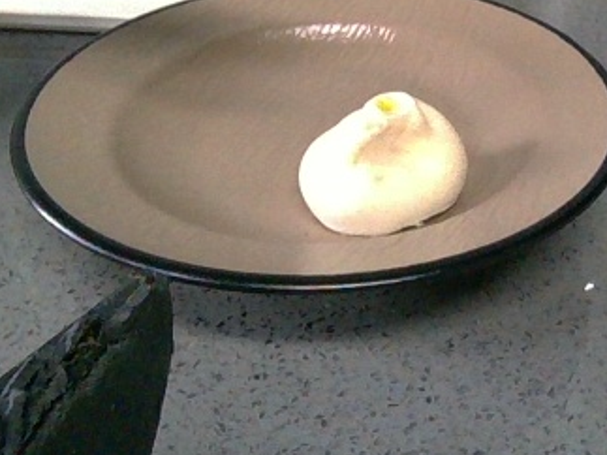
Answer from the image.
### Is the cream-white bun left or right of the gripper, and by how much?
0.014 m to the left

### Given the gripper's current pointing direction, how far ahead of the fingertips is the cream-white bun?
0.124 m

